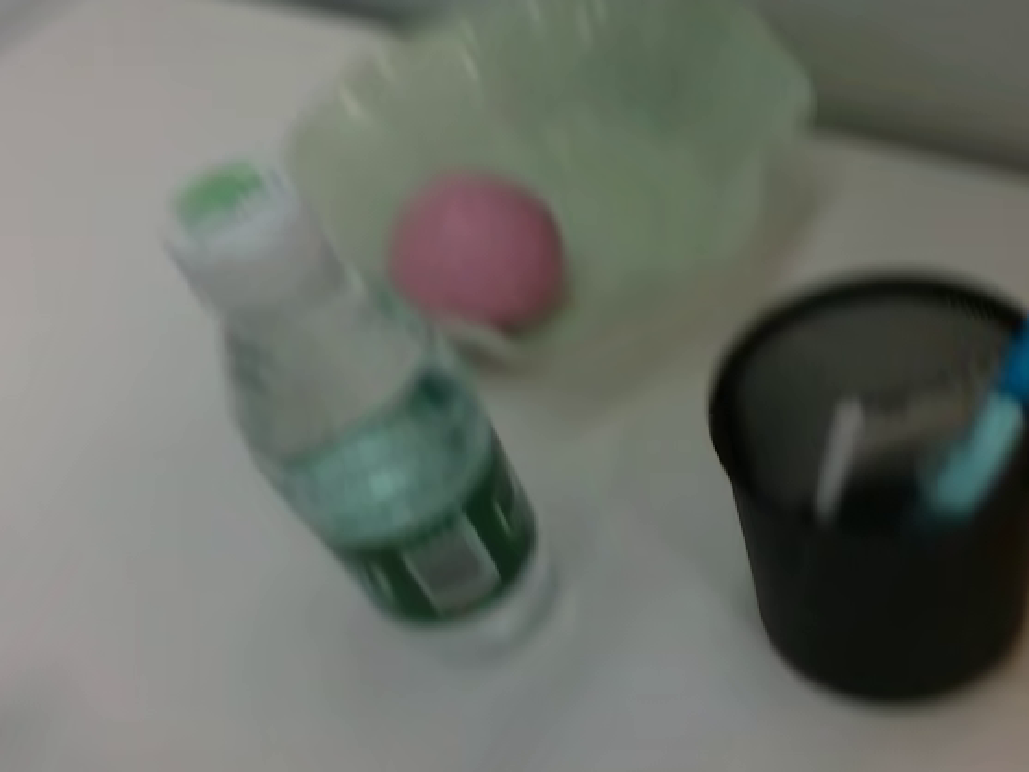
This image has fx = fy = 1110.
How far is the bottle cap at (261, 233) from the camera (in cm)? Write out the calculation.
Physical span ≈ 2.9 cm
Edge pixels: (187, 276), (306, 208)
Span in pixels = √((306 - 187)² + (276 - 208)²) = 137 px
Depth = focal length × physical span / span in pixels = 1110 × 2.9 / 137 = 23.5 cm
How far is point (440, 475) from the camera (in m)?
0.290
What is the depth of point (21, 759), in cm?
37.3
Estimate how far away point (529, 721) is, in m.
0.341
